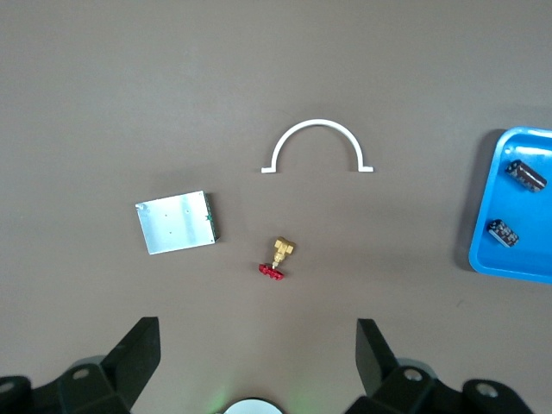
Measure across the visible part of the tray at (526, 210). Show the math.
Actual span: about 26.1 cm
Edge pixels: (510, 129), (510, 277)
Span in the image = 277 - 129 = 148 px
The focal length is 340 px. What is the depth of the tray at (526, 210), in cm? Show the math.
Distance = focal length * actual span / span in the image = 340 * 26.1 / 148 = 60.0 cm
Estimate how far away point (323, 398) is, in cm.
70.0
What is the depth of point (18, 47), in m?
0.61
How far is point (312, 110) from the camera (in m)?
0.60
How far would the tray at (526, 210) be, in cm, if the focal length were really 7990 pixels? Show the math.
Distance = focal length * actual span / span in the image = 7990 * 26.1 / 148 = 1409.0 cm
